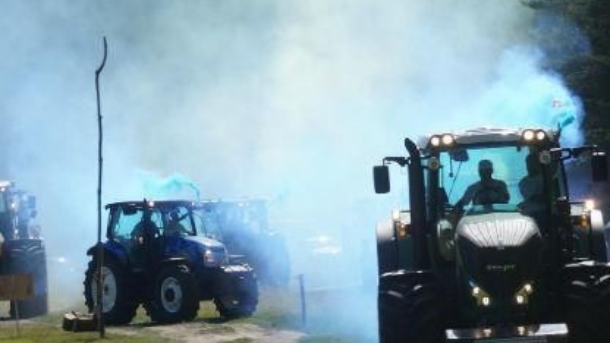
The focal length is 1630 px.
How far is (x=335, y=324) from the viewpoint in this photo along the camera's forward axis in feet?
105

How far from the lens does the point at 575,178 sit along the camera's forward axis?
60765mm

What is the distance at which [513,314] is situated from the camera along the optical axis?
16.3 m

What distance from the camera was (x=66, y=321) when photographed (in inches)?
1319

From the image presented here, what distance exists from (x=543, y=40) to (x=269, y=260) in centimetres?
1543

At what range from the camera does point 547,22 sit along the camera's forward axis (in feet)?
202

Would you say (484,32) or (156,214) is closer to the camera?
(156,214)

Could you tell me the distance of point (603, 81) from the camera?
192ft

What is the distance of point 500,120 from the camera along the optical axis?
124 ft

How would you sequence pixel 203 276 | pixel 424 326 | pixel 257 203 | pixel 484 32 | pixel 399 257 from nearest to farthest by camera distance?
pixel 424 326 < pixel 399 257 < pixel 203 276 < pixel 257 203 < pixel 484 32

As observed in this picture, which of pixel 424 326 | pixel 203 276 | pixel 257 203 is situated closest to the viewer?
pixel 424 326

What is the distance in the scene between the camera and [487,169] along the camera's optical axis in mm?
17459

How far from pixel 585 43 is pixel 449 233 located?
1741 inches

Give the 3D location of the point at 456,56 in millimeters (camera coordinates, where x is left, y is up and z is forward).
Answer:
(-5507, 4176, 59006)

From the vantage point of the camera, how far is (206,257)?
3543 cm

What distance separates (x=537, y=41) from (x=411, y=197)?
4314 cm

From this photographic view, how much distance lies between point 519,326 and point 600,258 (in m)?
2.75

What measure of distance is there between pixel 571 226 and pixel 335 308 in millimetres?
19154

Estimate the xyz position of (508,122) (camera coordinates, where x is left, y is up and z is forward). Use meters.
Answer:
(-4.73, 1.14, 37.89)

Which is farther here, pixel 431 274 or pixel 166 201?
pixel 166 201

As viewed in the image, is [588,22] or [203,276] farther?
[588,22]

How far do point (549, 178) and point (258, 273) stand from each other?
32903mm

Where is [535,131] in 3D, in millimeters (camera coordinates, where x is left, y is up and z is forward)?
(-2505, 438, 17670)
